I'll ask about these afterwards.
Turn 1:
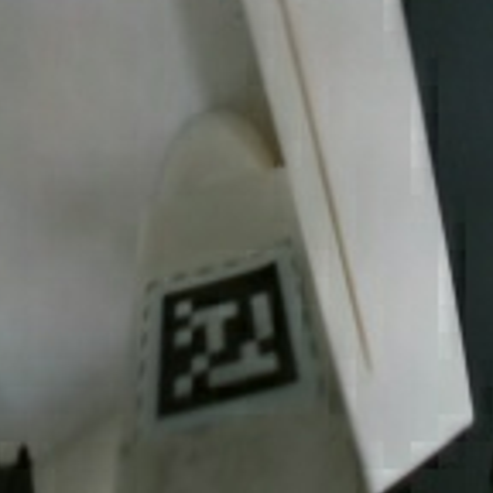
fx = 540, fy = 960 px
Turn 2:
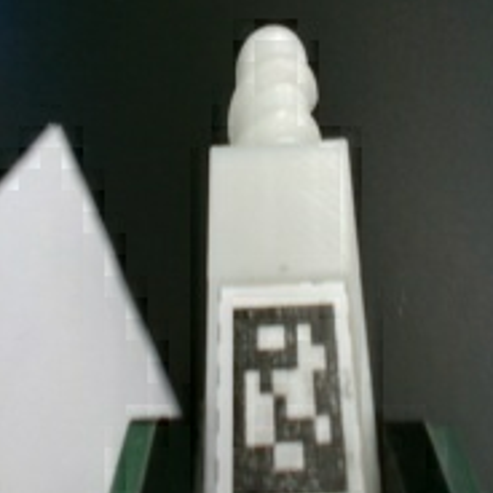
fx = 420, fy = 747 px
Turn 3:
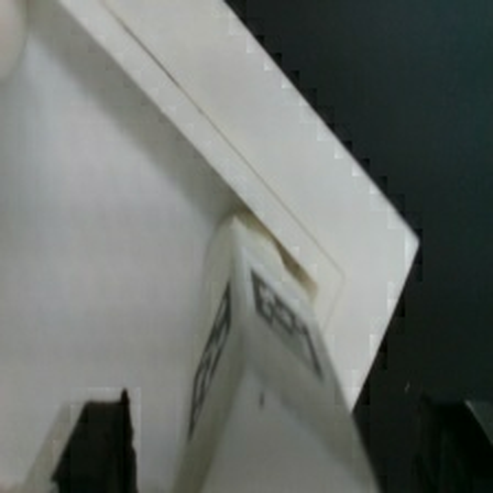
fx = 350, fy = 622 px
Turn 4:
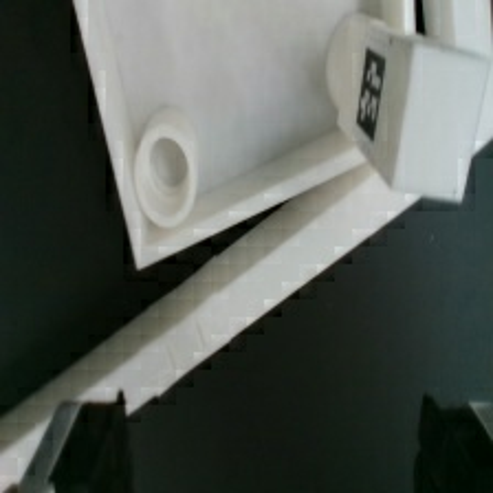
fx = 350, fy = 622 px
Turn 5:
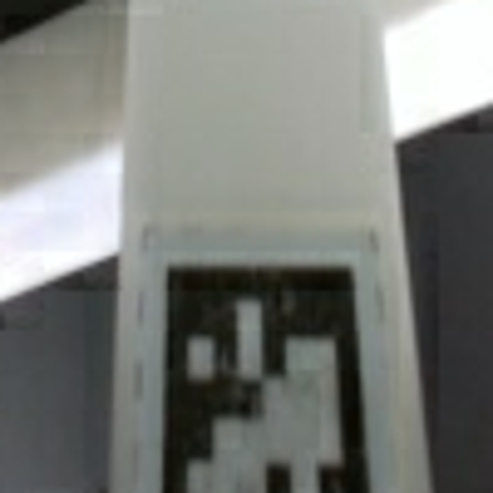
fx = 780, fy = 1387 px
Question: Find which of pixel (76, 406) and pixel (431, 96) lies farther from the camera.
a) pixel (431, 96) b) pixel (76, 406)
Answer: b

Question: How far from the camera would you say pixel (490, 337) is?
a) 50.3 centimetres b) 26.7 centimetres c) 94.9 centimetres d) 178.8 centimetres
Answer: b

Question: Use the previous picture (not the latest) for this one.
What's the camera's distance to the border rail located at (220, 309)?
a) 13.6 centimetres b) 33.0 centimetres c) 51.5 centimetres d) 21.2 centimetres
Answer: d

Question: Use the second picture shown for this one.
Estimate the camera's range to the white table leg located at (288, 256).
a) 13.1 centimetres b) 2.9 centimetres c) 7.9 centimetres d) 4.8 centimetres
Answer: c

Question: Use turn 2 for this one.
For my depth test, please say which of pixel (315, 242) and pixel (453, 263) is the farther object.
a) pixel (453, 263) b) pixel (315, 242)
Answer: a

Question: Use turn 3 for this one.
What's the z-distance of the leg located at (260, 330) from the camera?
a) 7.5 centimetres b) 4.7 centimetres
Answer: a

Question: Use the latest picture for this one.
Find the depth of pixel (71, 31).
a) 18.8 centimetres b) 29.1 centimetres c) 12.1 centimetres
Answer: a

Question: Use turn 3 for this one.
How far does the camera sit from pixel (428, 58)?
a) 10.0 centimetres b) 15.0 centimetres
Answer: b

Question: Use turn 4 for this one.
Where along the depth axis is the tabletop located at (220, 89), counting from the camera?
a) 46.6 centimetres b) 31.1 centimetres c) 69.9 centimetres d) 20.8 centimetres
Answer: d

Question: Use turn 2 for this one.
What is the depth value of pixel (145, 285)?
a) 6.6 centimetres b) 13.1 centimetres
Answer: b

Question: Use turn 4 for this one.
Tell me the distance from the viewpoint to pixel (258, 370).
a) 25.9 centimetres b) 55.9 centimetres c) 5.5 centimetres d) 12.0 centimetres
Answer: a

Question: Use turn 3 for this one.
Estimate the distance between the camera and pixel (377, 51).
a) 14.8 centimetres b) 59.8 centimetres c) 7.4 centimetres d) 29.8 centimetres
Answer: a

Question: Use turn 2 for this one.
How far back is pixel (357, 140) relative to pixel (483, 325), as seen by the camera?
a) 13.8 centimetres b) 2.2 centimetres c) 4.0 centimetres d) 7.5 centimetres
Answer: b

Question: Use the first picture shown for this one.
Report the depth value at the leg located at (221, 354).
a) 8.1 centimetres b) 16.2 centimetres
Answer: a

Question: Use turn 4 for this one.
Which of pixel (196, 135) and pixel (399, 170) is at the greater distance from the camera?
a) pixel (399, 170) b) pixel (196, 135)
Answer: b

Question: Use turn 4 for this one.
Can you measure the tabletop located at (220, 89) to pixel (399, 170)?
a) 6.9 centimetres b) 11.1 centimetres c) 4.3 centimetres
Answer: b

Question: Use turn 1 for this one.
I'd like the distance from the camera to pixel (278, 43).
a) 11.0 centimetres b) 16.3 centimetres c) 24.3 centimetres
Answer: a

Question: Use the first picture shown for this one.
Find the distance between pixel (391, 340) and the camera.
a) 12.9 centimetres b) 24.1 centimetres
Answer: a

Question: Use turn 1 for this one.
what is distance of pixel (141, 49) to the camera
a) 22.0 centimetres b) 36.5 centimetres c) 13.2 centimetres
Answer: c

